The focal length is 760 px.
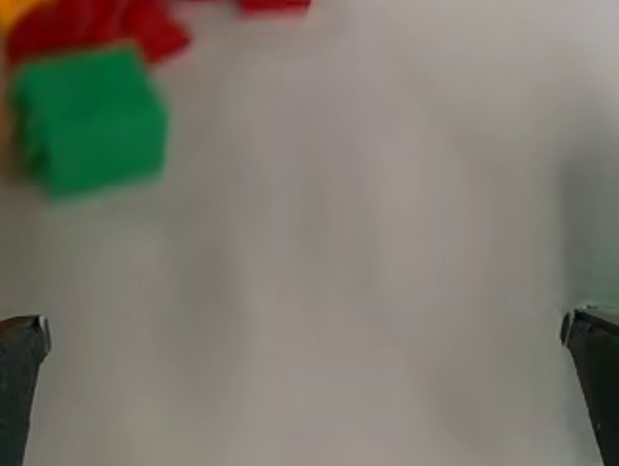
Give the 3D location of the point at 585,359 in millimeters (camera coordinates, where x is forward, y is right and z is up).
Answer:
(100, 36, -17)

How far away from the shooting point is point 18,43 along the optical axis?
0.254m

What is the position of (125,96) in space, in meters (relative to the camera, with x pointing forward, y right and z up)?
(0.230, -0.056, 0.041)

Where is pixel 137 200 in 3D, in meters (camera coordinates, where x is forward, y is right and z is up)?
(0.249, -0.058, 0.011)

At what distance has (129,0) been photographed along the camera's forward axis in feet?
0.902

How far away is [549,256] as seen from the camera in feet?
0.902

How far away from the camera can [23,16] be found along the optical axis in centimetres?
25.6

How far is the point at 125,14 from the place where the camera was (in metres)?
0.269

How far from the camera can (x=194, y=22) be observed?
304 millimetres

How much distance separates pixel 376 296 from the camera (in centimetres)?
24.7

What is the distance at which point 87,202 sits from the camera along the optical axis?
24.5cm

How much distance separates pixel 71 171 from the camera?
0.760ft
